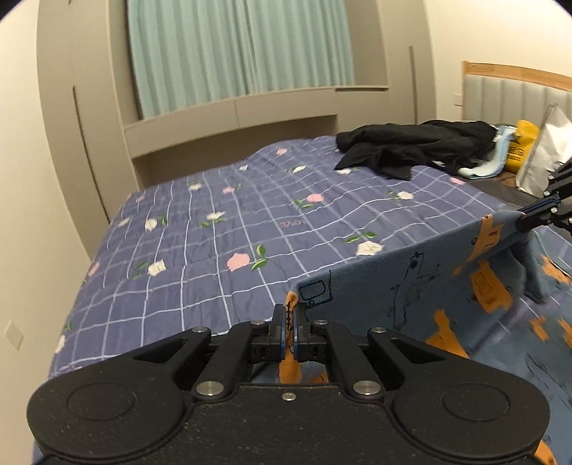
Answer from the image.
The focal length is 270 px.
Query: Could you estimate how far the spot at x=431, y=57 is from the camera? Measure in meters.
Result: It's about 1.585m away.
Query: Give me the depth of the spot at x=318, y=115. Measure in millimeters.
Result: The camera is 1608mm from the spot at x=318, y=115.
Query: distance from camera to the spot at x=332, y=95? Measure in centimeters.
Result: Approximately 156.5cm.
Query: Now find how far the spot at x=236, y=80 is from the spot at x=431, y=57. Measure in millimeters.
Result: Just about 1634mm.
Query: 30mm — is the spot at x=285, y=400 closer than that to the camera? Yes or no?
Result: no
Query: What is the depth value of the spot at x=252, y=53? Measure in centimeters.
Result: 163.2cm.
